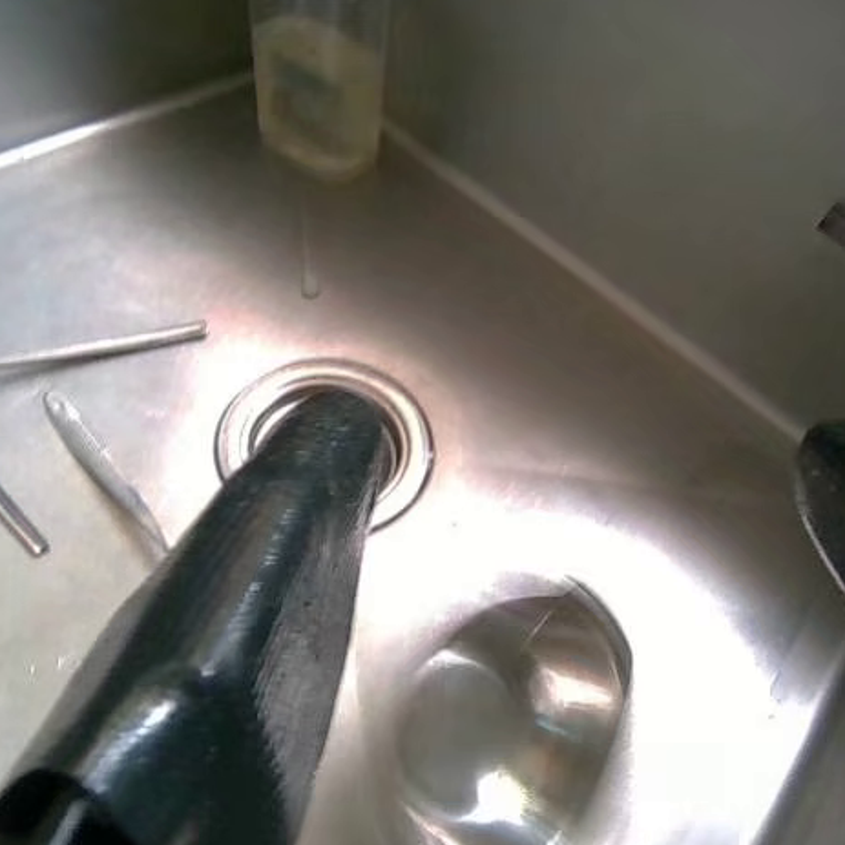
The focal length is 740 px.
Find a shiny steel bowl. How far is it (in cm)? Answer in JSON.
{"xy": [510, 714], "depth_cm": 32.1}
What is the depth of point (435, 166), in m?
0.504
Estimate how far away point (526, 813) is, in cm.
29.9
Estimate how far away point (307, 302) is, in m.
0.425
